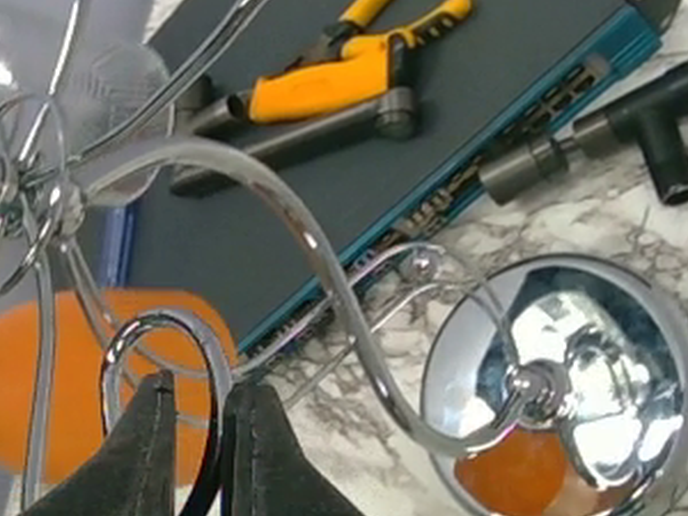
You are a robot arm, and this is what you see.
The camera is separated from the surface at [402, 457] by 0.511 m.
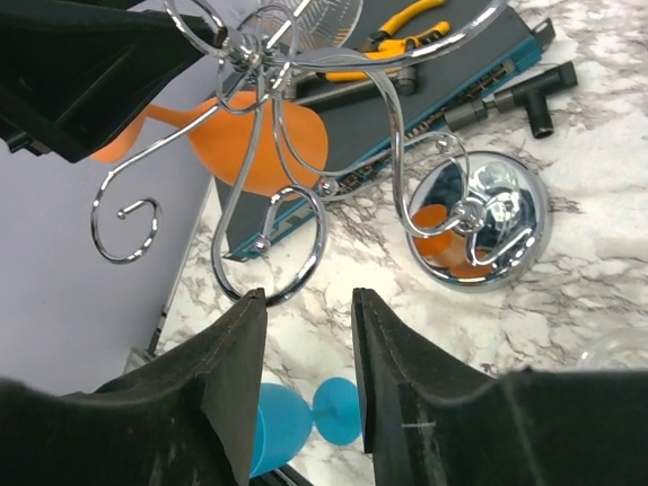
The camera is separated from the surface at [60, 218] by 0.640 m.
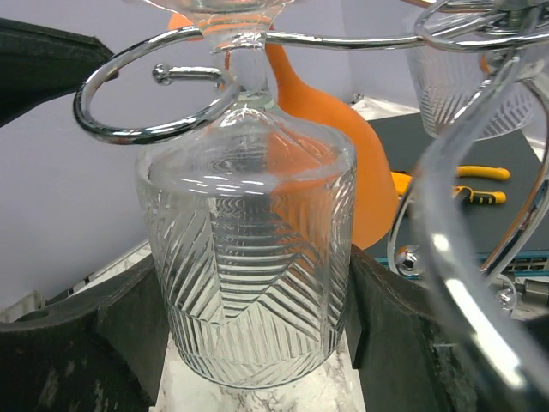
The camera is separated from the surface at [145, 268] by 0.115 m.
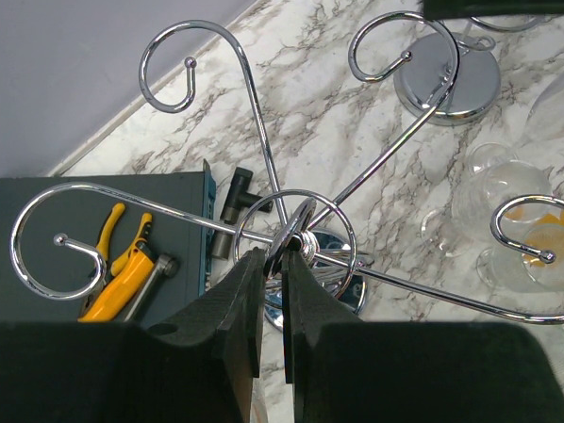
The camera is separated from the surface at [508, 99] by 0.524 m.
